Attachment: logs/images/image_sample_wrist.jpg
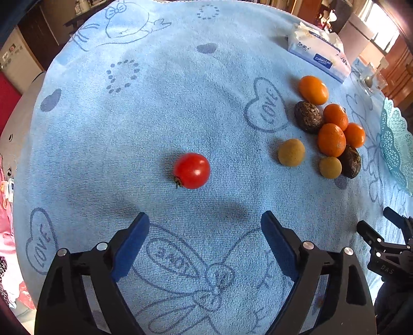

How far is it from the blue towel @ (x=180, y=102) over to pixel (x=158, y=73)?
About 6.7 centimetres, straight-line.
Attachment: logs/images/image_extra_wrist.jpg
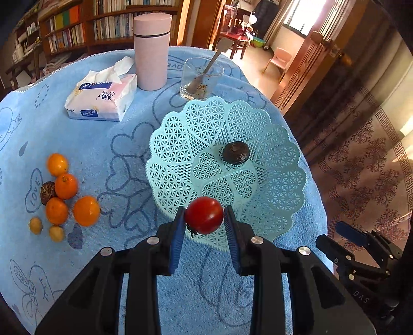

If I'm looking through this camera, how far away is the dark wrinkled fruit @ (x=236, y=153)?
The dark wrinkled fruit @ (x=236, y=153) sits about 22.2 centimetres away.
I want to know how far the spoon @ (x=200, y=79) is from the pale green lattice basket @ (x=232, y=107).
About 7.5 centimetres.
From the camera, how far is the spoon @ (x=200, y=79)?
Its depth is about 23.9 centimetres.
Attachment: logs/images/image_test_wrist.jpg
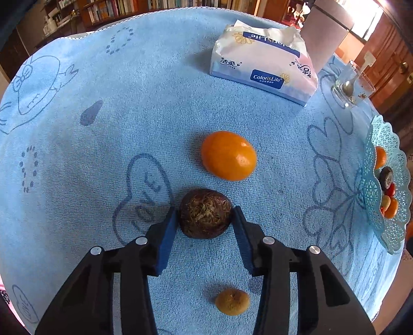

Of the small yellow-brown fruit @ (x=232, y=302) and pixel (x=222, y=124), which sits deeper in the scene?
It would be pixel (x=222, y=124).
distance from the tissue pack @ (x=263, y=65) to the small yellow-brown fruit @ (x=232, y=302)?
Estimated: 22.0 centimetres.
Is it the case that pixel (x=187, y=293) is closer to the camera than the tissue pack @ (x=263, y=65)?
yep
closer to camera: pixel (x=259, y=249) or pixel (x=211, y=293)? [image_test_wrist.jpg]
Pixel (x=259, y=249), by the look of it.
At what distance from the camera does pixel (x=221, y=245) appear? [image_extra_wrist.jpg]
Roughly 15.3 centimetres.
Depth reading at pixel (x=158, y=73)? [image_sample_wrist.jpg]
It's about 17.6 centimetres away.
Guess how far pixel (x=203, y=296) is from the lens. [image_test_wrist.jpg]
Around 10.5 centimetres.
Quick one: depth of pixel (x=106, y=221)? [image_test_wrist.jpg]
11.5 centimetres.
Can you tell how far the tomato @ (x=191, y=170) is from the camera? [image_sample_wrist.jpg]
It's roughly 12.2 centimetres from the lens.
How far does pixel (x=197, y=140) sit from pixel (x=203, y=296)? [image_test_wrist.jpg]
They're about 14.1 centimetres apart.
